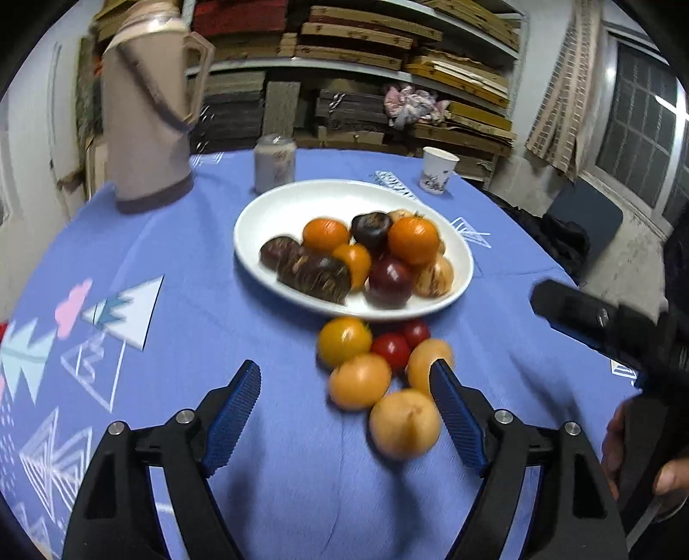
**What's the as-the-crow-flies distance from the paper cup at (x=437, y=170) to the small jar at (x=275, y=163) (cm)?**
The distance of the paper cup at (x=437, y=170) from the small jar at (x=275, y=163) is about 30.1 cm.

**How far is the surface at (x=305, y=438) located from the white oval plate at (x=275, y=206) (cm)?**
As the crow flies, the surface at (x=305, y=438) to the white oval plate at (x=275, y=206) is 26.2 cm.

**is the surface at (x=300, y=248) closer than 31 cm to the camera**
Yep

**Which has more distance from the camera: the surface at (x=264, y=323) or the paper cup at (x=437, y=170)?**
Comparing how far the paper cup at (x=437, y=170) and the surface at (x=264, y=323) are from the camera, the farther is the paper cup at (x=437, y=170).

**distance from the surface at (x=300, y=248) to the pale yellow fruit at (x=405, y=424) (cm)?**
The direct distance between the surface at (x=300, y=248) and the pale yellow fruit at (x=405, y=424) works out to 15.8 cm.

